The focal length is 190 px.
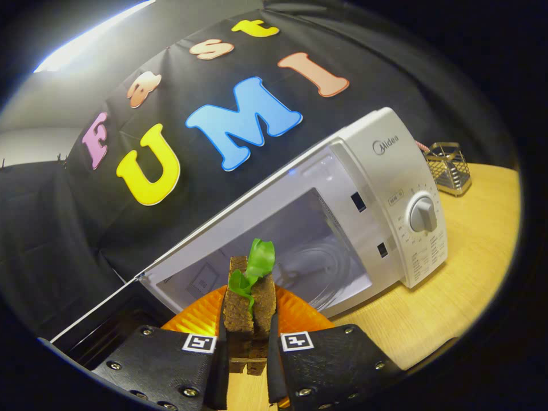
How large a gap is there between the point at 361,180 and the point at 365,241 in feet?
0.269

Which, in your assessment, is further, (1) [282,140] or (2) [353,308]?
(1) [282,140]

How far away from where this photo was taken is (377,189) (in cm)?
15.9

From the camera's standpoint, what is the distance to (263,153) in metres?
0.603

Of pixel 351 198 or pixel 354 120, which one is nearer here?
pixel 351 198

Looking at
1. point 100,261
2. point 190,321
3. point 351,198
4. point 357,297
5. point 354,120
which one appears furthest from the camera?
point 100,261

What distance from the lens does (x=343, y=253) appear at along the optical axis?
0.313 metres

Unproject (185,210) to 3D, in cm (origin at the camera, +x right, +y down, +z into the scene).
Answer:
(-33.4, 2.2, 65.2)

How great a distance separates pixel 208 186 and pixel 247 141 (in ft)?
0.752

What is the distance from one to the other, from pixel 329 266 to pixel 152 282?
0.290 meters

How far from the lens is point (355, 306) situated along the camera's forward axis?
23.1cm

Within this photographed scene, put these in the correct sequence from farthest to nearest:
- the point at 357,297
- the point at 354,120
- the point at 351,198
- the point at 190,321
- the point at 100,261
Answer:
the point at 100,261
the point at 354,120
the point at 357,297
the point at 351,198
the point at 190,321

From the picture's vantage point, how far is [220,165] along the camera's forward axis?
0.617 meters

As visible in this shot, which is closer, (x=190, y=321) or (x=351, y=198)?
(x=190, y=321)

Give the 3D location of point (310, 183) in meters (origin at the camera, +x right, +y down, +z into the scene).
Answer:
(0.036, -0.025, 0.180)

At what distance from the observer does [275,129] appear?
58.3cm

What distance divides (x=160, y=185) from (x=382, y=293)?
30.68 inches

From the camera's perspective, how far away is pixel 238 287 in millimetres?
109

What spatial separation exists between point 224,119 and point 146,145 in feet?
1.173

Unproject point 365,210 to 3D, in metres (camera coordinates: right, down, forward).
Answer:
(0.098, 0.005, 0.183)

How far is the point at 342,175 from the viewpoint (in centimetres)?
17.5

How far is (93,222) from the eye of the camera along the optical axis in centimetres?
63.7

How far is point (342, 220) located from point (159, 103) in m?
0.851
